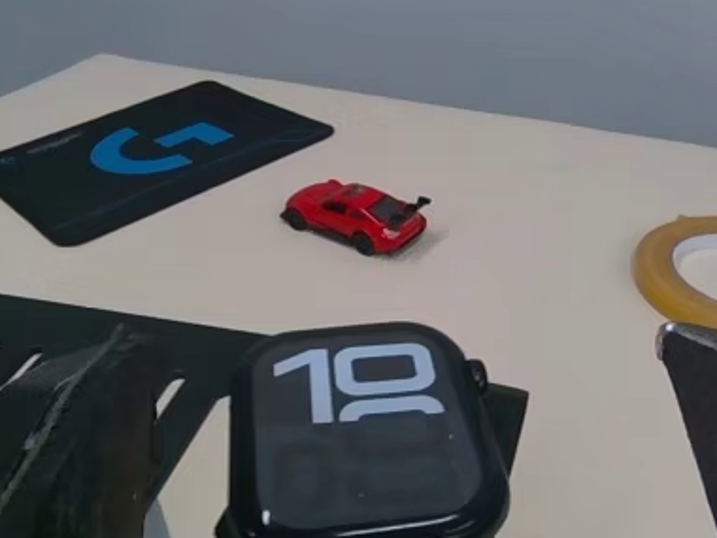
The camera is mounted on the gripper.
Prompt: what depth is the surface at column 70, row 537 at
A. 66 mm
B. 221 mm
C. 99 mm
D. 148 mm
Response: A. 66 mm

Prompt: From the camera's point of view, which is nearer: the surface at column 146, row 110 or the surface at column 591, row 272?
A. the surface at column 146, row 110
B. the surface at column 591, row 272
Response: B. the surface at column 591, row 272

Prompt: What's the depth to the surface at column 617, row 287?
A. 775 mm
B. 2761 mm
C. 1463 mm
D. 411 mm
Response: D. 411 mm

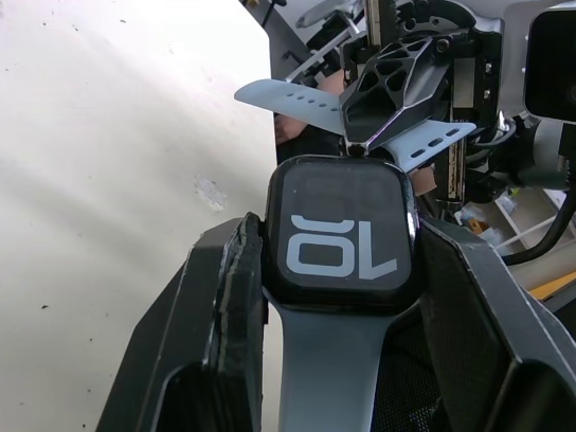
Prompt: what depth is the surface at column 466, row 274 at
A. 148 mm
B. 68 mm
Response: B. 68 mm

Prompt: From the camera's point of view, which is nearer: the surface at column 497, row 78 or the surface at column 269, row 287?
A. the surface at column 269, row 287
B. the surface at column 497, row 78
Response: A. the surface at column 269, row 287

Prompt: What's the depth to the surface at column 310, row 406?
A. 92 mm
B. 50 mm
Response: A. 92 mm

